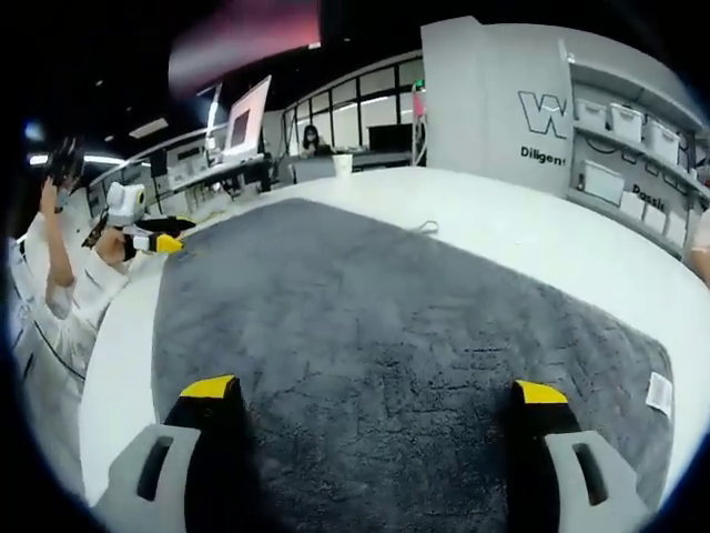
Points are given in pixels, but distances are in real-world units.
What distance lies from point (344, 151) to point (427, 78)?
142.5 centimetres

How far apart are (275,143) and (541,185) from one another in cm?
629.7

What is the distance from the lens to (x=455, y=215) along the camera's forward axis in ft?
1.230

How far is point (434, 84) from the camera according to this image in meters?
1.971

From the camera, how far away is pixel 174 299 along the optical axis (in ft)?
0.669

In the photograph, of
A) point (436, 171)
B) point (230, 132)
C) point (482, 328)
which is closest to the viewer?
point (482, 328)

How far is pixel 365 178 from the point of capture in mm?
756

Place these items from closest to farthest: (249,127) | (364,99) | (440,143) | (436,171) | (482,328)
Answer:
(482,328) → (249,127) → (436,171) → (440,143) → (364,99)

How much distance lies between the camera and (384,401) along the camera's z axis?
11.4cm

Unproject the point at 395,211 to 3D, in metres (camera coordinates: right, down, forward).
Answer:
(0.049, -0.113, 0.396)

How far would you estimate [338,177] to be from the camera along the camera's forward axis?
2.613 feet

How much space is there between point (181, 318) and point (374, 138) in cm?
403.7

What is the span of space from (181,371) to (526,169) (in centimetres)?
273.0

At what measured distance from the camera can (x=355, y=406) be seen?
112mm

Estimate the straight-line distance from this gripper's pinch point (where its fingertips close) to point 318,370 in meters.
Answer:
0.041

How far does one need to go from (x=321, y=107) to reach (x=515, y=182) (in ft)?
15.490

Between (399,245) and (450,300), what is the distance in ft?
0.359

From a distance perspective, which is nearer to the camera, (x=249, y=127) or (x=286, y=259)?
(x=286, y=259)

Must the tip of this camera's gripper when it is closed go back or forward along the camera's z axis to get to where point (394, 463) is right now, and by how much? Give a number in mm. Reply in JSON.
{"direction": "back", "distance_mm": 44}

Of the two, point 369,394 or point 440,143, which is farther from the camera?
point 440,143

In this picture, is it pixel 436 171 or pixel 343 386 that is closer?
pixel 343 386

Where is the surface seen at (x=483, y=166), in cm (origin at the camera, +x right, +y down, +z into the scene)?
(127.0, -121.4, 215.9)

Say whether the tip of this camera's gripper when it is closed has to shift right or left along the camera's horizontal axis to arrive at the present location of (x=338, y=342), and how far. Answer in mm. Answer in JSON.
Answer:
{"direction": "left", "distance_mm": 30}

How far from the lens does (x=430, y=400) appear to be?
0.112 meters

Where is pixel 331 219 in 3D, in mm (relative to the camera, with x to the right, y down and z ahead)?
(-59, -94, 374)

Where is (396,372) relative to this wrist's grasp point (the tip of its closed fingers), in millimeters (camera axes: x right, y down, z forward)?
(6, 1, 3)

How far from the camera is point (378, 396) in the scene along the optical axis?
11.7 cm
